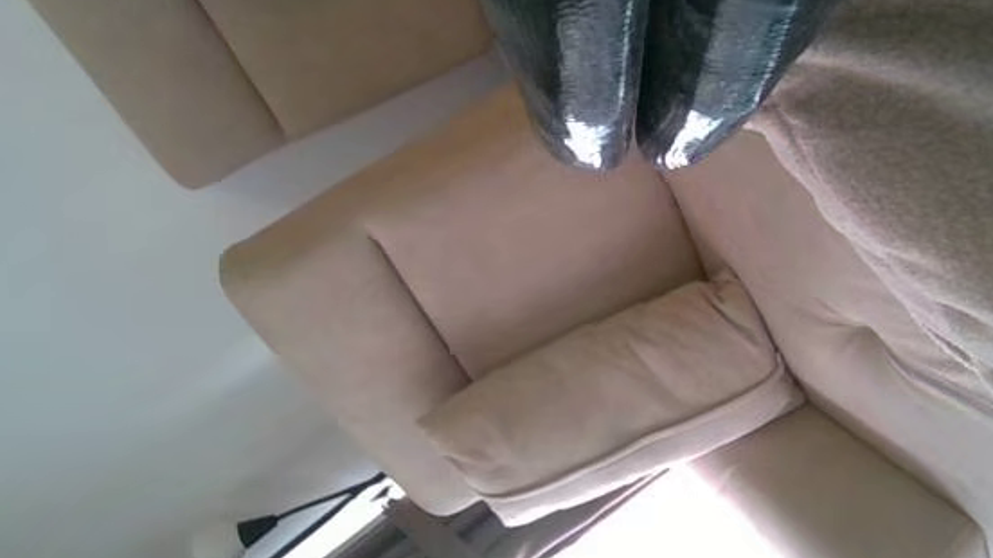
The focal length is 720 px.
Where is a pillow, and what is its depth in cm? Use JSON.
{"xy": [646, 389], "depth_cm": 94.6}
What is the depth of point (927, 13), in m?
0.095
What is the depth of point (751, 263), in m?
0.888
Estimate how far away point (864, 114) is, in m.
0.112
